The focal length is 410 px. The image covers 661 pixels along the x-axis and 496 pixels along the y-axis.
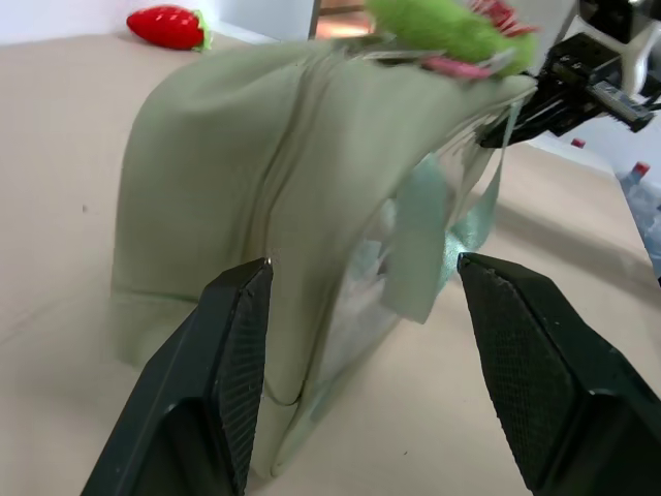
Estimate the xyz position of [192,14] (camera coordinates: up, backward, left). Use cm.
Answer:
(34.6, -59.5, 20.9)

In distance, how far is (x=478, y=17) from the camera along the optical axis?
15.0 cm

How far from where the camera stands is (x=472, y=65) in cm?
14.4

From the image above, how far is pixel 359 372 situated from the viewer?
22.8 centimetres

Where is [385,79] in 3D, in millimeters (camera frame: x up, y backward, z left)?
(52, -125, -16)

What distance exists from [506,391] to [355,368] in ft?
0.517

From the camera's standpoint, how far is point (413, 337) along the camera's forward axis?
0.850ft

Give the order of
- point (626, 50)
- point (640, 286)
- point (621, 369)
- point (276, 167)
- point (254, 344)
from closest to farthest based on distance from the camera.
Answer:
point (621, 369) < point (254, 344) < point (276, 167) < point (626, 50) < point (640, 286)

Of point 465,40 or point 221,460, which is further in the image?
point 465,40

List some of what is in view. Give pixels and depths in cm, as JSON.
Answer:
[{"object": "keychain", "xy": [443, 26], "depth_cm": 14.4}]

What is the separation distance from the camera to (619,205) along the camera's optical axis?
527mm

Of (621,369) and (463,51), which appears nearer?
(621,369)

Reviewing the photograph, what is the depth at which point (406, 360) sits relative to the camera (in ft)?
0.799

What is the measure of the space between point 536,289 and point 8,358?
0.755 feet

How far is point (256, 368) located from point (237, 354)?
0.50 inches

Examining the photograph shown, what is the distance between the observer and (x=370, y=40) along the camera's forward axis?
0.143 m

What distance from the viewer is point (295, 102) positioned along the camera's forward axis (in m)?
0.116
